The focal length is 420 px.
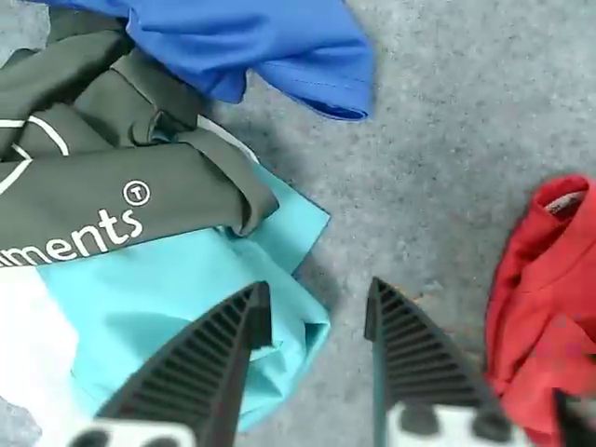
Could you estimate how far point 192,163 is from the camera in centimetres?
22.1

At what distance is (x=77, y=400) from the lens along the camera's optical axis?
9.51 inches

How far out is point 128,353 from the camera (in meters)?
0.20

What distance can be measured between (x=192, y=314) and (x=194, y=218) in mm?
48

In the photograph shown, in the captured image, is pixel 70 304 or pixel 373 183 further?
pixel 373 183

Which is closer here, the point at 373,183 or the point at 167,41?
the point at 167,41

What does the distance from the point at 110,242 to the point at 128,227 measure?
10 millimetres

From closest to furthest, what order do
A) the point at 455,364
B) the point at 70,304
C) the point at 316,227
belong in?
the point at 455,364
the point at 70,304
the point at 316,227

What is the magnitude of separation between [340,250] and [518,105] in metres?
0.16

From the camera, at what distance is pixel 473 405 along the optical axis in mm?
80

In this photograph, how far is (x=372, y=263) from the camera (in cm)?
28.5

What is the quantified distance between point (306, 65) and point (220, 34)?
0.05 m

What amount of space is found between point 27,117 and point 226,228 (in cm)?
11.3

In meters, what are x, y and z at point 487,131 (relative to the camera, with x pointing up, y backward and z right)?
(0.064, -0.290, 0.131)

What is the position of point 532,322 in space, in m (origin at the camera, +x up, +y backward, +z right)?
(-0.061, -0.261, 0.146)

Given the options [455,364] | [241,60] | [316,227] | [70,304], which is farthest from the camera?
[316,227]

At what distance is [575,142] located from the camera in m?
0.29

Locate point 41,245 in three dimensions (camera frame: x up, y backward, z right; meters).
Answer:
(-0.009, -0.191, -0.116)

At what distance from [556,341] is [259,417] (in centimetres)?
18.4

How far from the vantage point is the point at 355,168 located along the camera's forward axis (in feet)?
0.94

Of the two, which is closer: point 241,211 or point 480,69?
point 241,211

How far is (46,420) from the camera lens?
0.27m

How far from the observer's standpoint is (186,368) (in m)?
0.09
